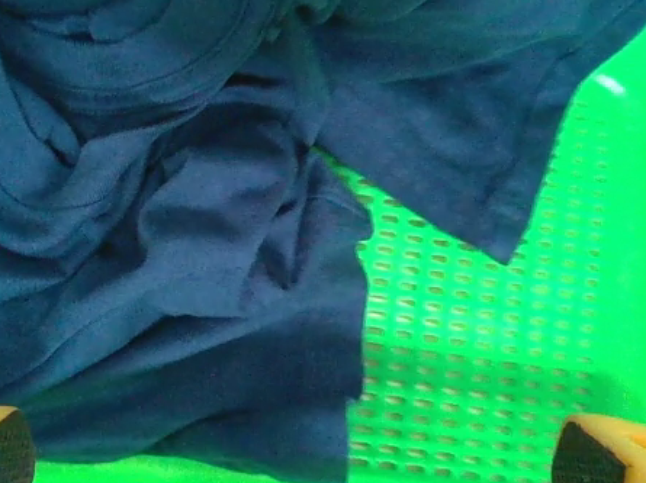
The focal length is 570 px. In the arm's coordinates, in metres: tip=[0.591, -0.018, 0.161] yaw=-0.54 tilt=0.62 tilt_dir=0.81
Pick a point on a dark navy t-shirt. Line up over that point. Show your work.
Dark navy t-shirt: pixel (167, 197)
Going straight down, the gripper lands at: (242, 370)
Error right in the picture: about -0.027 m
Error up in the picture: about 0.059 m
Picture right, in the arm's axes = (cos(yaw), sin(yaw)) = (cos(-0.54), sin(-0.54)) = (0.858, -0.514)
Picture up, in the arm's axes = (-sin(yaw), cos(yaw)) = (0.514, 0.858)
Move = error right * picture right + error up * picture up = -0.027 * (0.858, -0.514) + 0.059 * (0.514, 0.858) = (0.007, 0.064) m
Target = tip + move = (0.591, -0.018) + (0.007, 0.064) = (0.598, 0.046) m
Distance to move = sqrt(0.007^2 + 0.064^2) = 0.064 m
Already lined up (within 0.02 m)? 0.064 >= 0.02, so no
